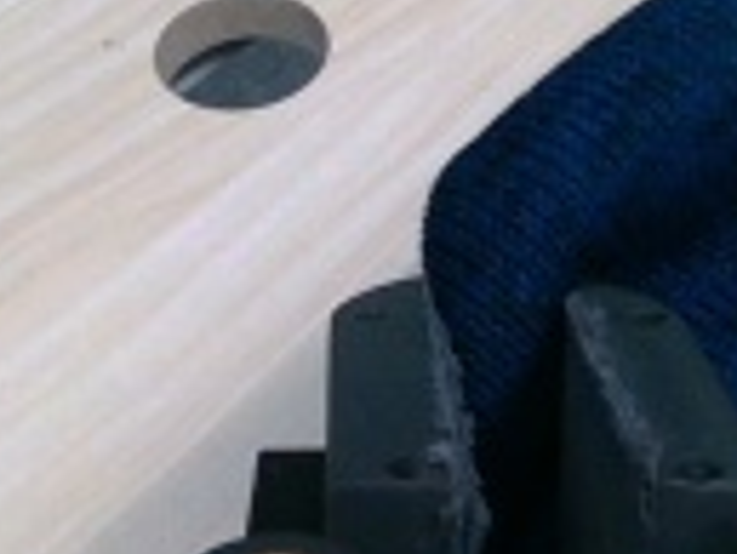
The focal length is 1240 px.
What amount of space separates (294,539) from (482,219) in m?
0.033

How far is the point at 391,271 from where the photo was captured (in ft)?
1.012

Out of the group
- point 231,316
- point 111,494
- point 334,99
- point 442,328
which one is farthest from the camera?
point 334,99

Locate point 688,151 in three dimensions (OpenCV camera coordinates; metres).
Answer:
(0.026, -0.010, 0.101)

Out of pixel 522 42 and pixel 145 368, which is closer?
pixel 145 368

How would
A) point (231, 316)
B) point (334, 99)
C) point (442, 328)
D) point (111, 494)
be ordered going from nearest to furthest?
point (442, 328), point (111, 494), point (231, 316), point (334, 99)

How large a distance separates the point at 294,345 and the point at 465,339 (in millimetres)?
200

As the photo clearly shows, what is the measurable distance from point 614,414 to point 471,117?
262 mm

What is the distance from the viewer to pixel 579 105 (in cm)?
9.9

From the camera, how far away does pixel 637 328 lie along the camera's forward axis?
9.2 cm

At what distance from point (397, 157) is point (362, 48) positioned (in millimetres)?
44

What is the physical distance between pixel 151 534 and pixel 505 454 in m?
0.185

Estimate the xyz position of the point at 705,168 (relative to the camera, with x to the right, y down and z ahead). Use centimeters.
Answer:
(2.8, -0.9, 10.4)

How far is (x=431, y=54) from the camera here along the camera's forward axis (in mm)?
356

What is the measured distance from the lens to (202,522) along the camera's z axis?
0.881 feet

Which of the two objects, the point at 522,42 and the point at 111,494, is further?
the point at 522,42

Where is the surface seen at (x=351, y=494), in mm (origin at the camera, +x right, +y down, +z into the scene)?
(-1, 14, 78)

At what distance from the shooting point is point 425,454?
0.081m

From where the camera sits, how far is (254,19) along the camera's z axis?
382mm

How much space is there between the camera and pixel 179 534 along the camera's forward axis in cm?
26.8

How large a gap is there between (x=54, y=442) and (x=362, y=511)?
218mm

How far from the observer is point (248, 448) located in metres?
0.280

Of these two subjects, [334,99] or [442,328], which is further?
[334,99]
